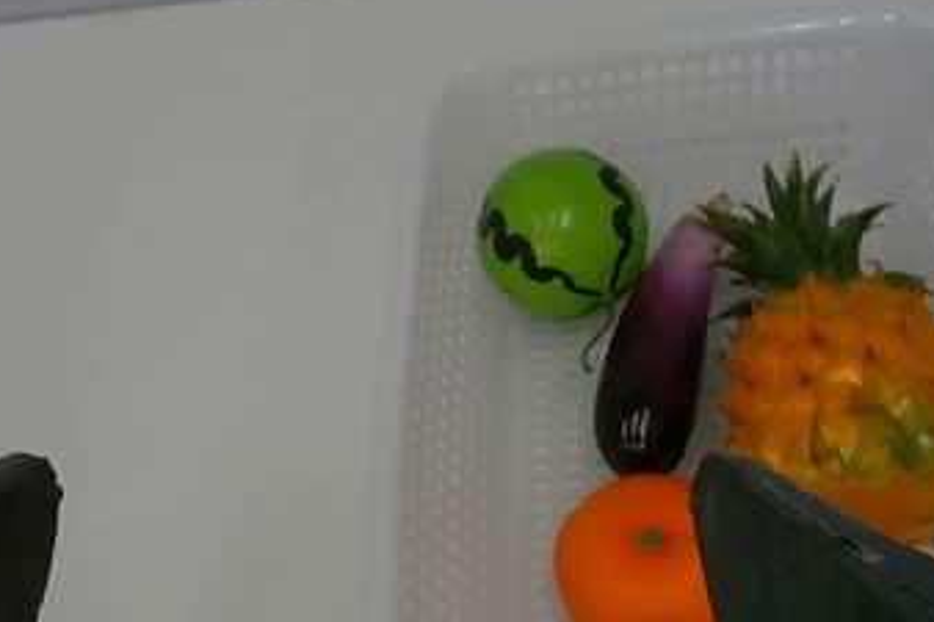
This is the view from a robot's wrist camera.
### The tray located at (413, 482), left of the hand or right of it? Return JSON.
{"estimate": "right"}

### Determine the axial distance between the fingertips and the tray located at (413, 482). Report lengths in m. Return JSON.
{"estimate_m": 0.147}

